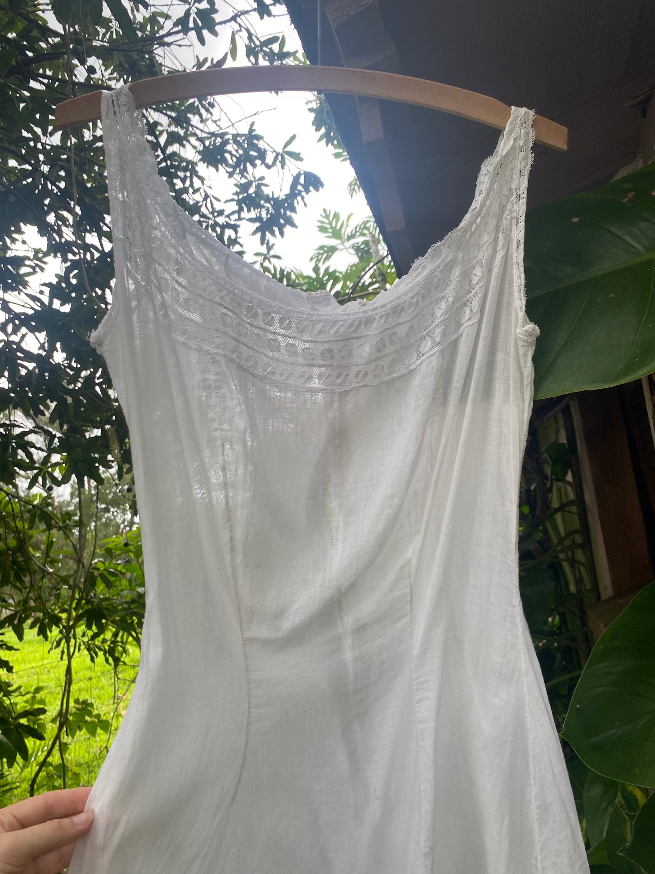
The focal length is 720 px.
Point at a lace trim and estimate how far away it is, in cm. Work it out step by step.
Pixel: (279, 310)
Edge pixels: (118, 254), (478, 303)
Size in the image = sqrt((478 - 118)^2 + (303 - 254)^2) = 363 px
Actual size: about 31.6 cm
Distance from the camera = focal length * actual size / size in the image = 720 * 31.6 / 363 = 62.7 cm
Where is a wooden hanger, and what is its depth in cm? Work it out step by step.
Pixel: (313, 81)
Edge pixels: (62, 102), (565, 130)
Size in the image = sqrt((565 - 62)^2 + (130 - 102)^2) = 504 px
Actual size: about 41.0 cm
Distance from the camera = focal length * actual size / size in the image = 720 * 41.0 / 504 = 58.6 cm
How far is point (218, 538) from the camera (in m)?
0.599
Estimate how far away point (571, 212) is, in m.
0.644
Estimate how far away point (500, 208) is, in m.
0.615
